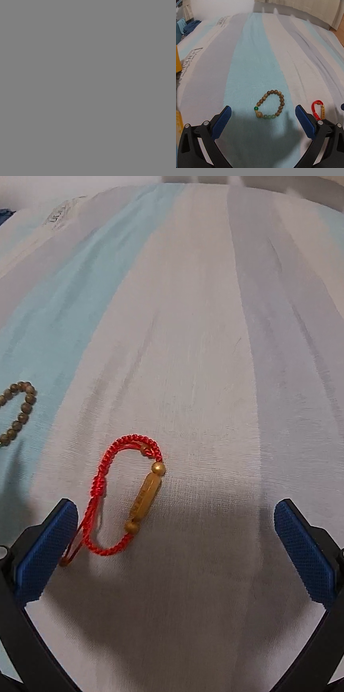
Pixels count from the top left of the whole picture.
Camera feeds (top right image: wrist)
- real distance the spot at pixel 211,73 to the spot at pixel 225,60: 0.06 m.
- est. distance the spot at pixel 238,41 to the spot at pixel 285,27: 0.39 m.
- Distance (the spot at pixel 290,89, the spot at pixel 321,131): 0.13 m.
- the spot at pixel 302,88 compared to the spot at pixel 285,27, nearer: The spot at pixel 302,88.
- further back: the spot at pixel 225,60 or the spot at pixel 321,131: The spot at pixel 225,60.
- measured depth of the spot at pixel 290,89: 0.18 m.
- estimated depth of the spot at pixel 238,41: 0.30 m.
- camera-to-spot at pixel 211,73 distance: 0.19 m.
